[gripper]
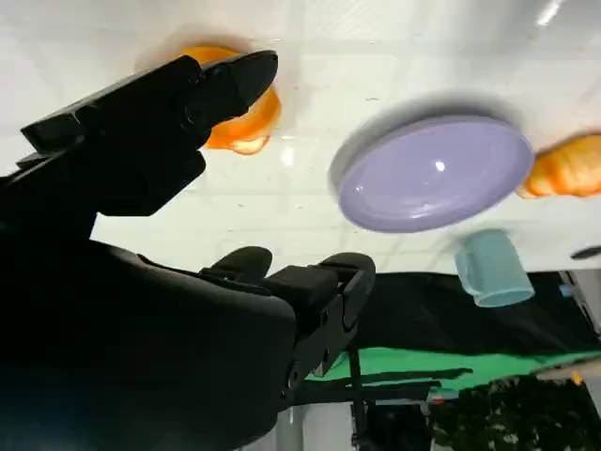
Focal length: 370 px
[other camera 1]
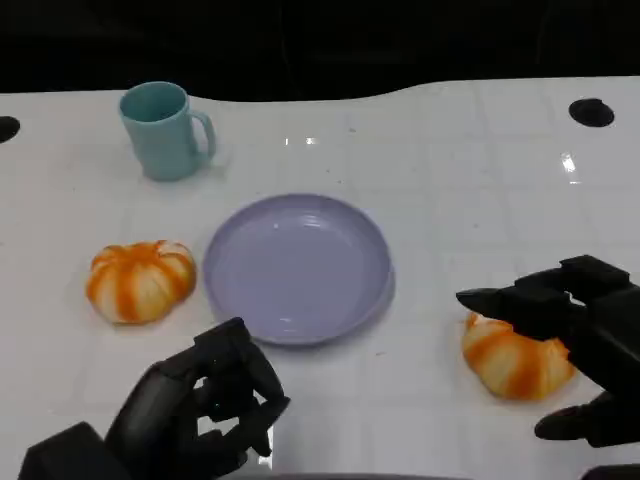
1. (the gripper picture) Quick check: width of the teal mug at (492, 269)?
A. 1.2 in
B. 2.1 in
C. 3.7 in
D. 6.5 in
C.
